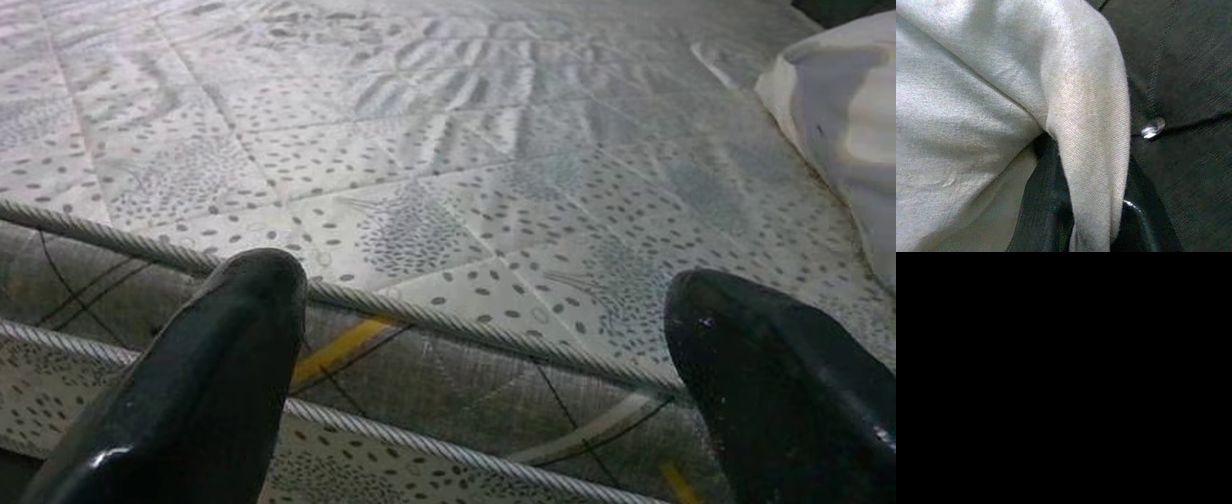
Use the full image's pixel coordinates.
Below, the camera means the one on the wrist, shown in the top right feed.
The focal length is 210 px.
From the camera, how far is the pillow located at (x=1001, y=94)?
1. 4.6 cm
2. 22.1 cm
3. 7.8 cm
4. 13.1 cm
=> 3. 7.8 cm
Would you say pixel (x=1027, y=188) sits under 4.1 cm away from the camera?
1. Yes
2. No
=> 2. No
Find the depth of pixel (x=927, y=118).
1. 17.0 cm
2. 7.1 cm
3. 11.0 cm
=> 2. 7.1 cm
